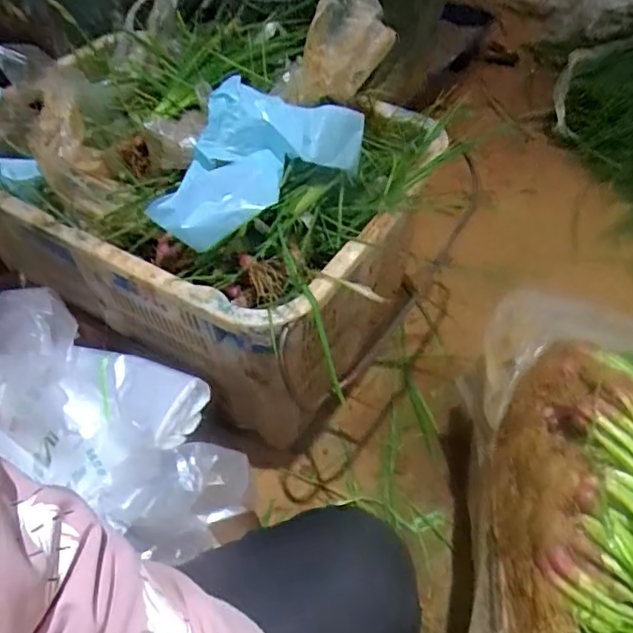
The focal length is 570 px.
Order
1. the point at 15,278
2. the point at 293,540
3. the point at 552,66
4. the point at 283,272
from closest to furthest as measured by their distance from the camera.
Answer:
the point at 293,540 < the point at 283,272 < the point at 15,278 < the point at 552,66

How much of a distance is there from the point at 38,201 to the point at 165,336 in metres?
0.254

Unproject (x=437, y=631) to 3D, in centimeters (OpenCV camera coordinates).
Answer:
(15.4, 40.2, 73.0)

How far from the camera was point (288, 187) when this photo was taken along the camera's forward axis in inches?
26.52

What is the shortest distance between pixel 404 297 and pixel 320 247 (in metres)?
0.382

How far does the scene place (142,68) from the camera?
0.950 meters

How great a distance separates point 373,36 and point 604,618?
0.673 m

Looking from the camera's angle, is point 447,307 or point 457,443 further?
point 447,307

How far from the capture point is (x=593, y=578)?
0.487m

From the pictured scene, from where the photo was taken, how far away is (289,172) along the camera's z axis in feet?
2.185

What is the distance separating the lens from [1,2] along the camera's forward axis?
1333 millimetres

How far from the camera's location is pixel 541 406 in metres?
0.592

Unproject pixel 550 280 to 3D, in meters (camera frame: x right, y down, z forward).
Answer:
(0.457, -0.070, 1.119)

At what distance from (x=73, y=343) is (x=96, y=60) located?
0.515 metres

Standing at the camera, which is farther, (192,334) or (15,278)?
(15,278)

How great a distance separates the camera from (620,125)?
4.406 feet

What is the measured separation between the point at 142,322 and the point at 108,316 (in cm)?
8.7

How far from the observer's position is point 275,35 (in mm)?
920

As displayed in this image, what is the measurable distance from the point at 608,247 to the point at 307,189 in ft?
2.479

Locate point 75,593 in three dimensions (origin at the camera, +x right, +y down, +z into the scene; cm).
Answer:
(-12.2, 14.1, 29.1)

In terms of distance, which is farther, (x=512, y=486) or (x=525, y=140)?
(x=525, y=140)

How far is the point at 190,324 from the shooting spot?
2.349 ft

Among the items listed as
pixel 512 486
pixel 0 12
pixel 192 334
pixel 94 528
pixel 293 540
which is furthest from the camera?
pixel 0 12
